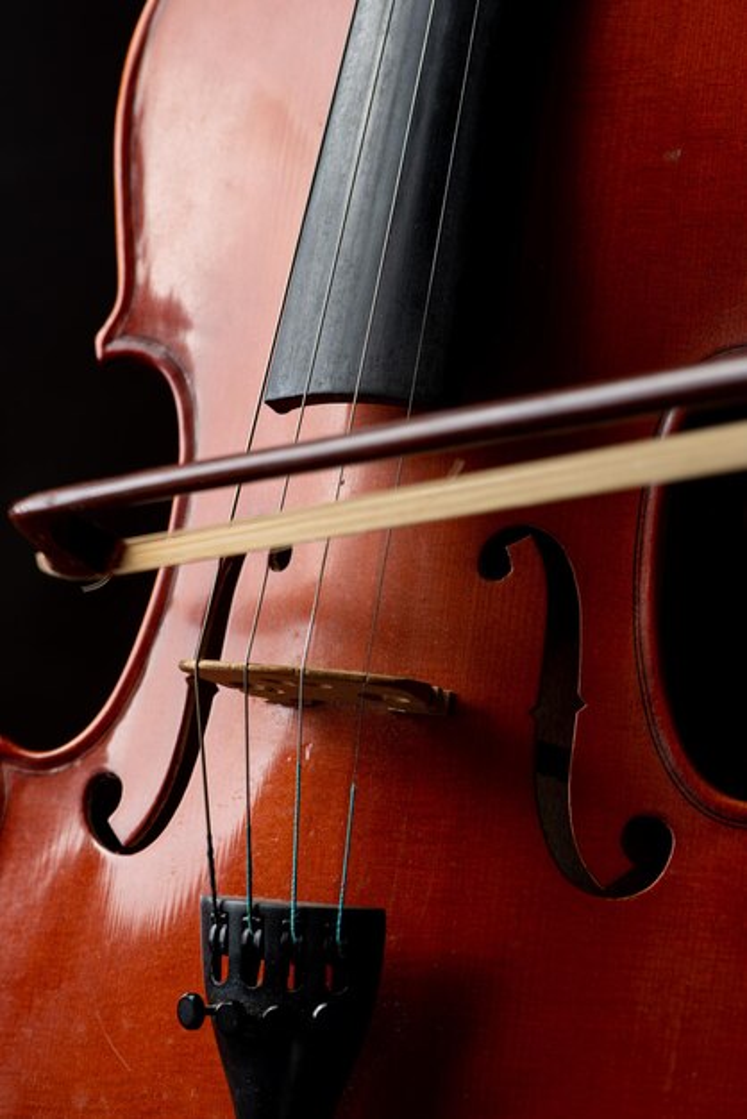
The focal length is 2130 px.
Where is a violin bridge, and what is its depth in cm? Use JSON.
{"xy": [326, 689], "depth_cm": 34.4}
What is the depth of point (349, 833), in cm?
34.1
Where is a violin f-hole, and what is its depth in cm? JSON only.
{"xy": [562, 726], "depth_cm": 34.6}
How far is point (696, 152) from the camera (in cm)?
38.5
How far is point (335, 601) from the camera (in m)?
0.360
